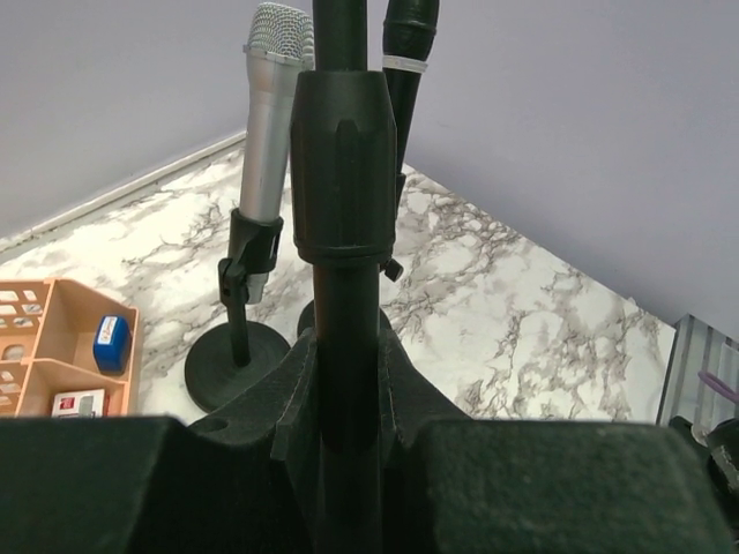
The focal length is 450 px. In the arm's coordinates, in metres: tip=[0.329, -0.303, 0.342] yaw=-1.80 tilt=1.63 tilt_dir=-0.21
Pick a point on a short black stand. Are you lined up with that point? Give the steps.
Short black stand: at (237, 352)
Where the gripper would land if it went straight down: (352, 339)
Gap right in the image ≈ -0.069 m
Gap up in the image ≈ 0.165 m (measured in the arm's xy plane; from this camera angle, the point appears below the landing spot)
Image right, in the arm's axes = (cos(yaw), sin(yaw)) = (cos(-1.80), sin(-1.80)) = (-0.227, -0.974)
Image up, in the arm's axes = (-sin(yaw), cos(yaw)) = (0.974, -0.227)
Move = gap right · image right + gap up · image up = -0.069 · (-0.227, -0.974) + 0.165 · (0.974, -0.227) = (0.176, 0.030) m
Goal = tip + move = (0.329, -0.303) + (0.176, 0.030) = (0.505, -0.273) m
Distance to move = √(0.176² + 0.030²) = 0.179 m
Lined up (within 0.02 m)? 0.179 ≥ 0.02, so no
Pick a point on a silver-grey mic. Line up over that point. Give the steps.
Silver-grey mic: at (278, 49)
Where the gripper would land if it went straight down: (352, 339)
Gap right in the image ≈ -0.058 m
Gap up in the image ≈ 0.236 m
Image right, in the arm's axes = (cos(yaw), sin(yaw)) = (cos(-1.80), sin(-1.80)) = (-0.227, -0.974)
Image up, in the arm's axes = (-sin(yaw), cos(yaw)) = (0.974, -0.227)
Move = gap right · image right + gap up · image up = -0.058 · (-0.227, -0.974) + 0.236 · (0.974, -0.227) = (0.243, 0.003) m
Goal = tip + move = (0.329, -0.303) + (0.243, 0.003) = (0.572, -0.300) m
Distance to move = √(0.243² + 0.003²) = 0.243 m
Lined up before the move (within 0.02 m)? 0.243 ≥ 0.02, so no
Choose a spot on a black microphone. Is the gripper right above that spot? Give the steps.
Black microphone: at (411, 20)
Where the gripper would land if it went straight down: (352, 339)
Gap right in the image ≈ 0.036 m
Gap up in the image ≈ 0.313 m
Image right, in the arm's axes = (cos(yaw), sin(yaw)) = (cos(-1.80), sin(-1.80)) = (-0.227, -0.974)
Image up, in the arm's axes = (-sin(yaw), cos(yaw)) = (0.974, -0.227)
Move = gap right · image right + gap up · image up = 0.036 · (-0.227, -0.974) + 0.313 · (0.974, -0.227) = (0.297, -0.106) m
Goal = tip + move = (0.329, -0.303) + (0.297, -0.106) = (0.626, -0.409) m
Distance to move = √(0.297² + (-0.106)²) = 0.315 m
Lined up (within 0.02 m)? 0.315 ≥ 0.02, so no
